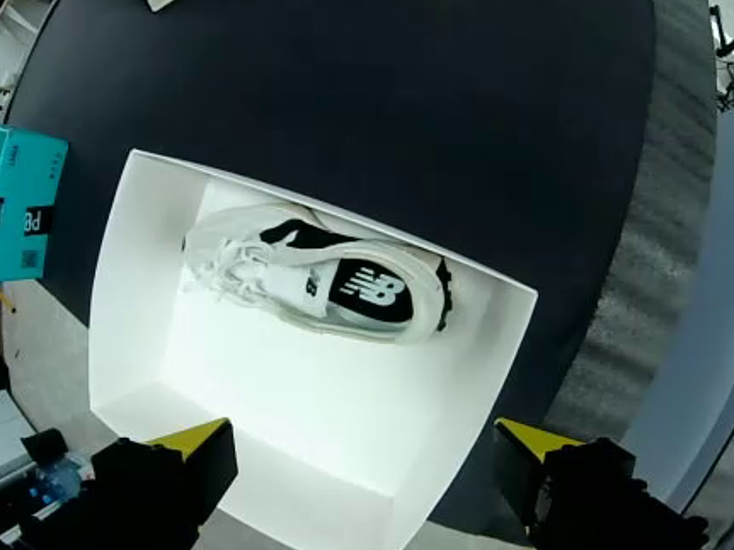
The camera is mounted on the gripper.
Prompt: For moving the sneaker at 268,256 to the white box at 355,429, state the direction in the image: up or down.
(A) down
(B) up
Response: A

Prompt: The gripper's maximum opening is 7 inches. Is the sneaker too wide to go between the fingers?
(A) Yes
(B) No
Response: B

